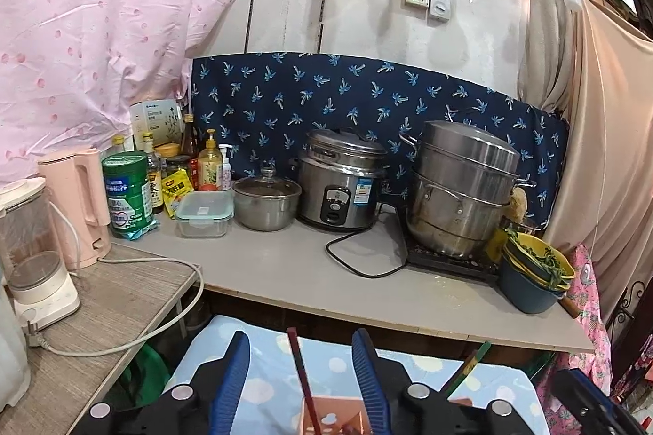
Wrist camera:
To approach the green chopstick at <468, 370> from the side away from the kettle, do I come in from the left or right, in the camera view? right
Seen from the camera, is the motion left or right when the hand shifts sideways from where the green chopstick at <468, 370> is to where the kettle is? left
If you widened the canvas to add room next to the dark red chopstick at <305, 389> on the side away from the stacked steel steamer, which edge would you extend, right or left? left
Cutting a taut straight cable from the camera to each object, which object, the dark red chopstick at <305, 389> or the rice cooker, gets the longer cable? the rice cooker
Between the claim that the stacked steel steamer is further left than the rice cooker and the claim that the rice cooker is further left than the stacked steel steamer, which is correct, the second claim or the first claim? the second claim
Does the dark red chopstick at <305, 389> fail to be farther from the camera than the stacked steel steamer? yes
